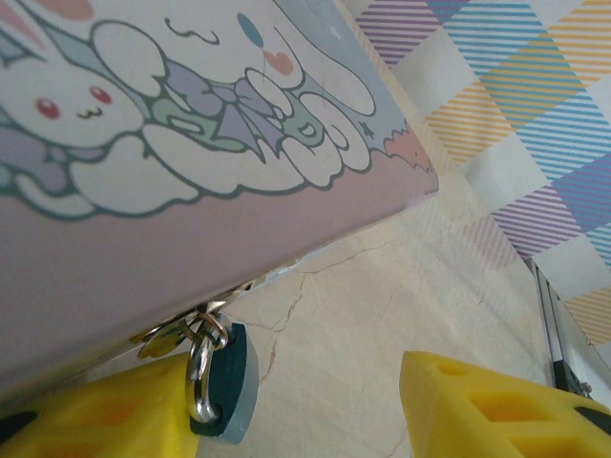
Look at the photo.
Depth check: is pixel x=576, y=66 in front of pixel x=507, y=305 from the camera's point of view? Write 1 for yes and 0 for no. 0
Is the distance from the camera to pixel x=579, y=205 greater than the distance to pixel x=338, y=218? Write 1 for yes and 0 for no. 1
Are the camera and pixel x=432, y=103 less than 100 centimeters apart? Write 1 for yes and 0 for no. 1
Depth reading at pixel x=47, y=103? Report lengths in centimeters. About 4.6 centimeters.
